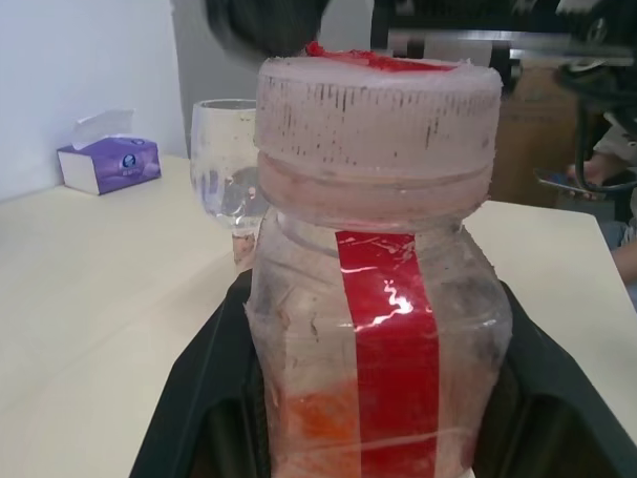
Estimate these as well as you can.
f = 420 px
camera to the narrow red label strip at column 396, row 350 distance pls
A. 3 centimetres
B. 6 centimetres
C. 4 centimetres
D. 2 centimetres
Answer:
B. 6 centimetres
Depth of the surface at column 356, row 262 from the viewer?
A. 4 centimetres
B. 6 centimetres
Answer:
B. 6 centimetres
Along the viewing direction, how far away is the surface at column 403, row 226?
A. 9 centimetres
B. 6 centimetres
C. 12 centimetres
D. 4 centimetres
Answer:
B. 6 centimetres
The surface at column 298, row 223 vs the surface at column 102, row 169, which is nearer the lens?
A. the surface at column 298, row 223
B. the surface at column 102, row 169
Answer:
A. the surface at column 298, row 223
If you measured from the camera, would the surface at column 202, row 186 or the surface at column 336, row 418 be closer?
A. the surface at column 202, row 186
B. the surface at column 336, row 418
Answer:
B. the surface at column 336, row 418
